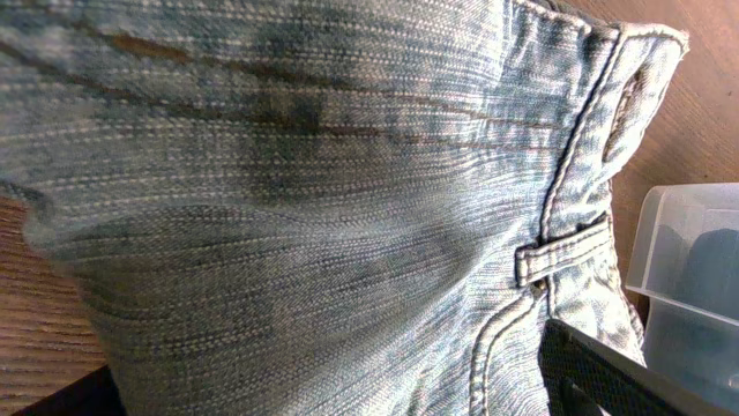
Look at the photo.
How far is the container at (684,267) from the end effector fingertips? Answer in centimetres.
21.5 centimetres

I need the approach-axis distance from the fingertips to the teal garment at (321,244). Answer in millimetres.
6 millimetres

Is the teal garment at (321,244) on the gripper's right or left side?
left

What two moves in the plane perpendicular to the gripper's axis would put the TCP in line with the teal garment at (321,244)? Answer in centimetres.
left: 1.1 centimetres, then up: 2.5 centimetres

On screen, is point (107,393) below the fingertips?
yes

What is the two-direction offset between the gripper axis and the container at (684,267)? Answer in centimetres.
right: 18.0 centimetres, then down: 5.1 centimetres

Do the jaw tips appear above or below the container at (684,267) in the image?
below

